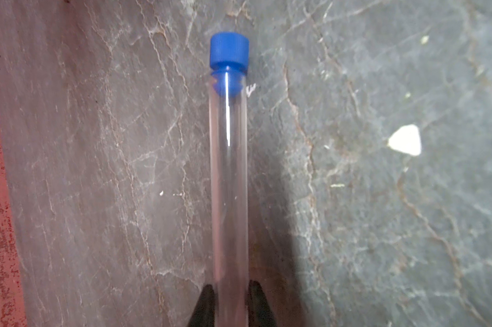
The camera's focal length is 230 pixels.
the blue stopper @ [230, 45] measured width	1.5 centimeters
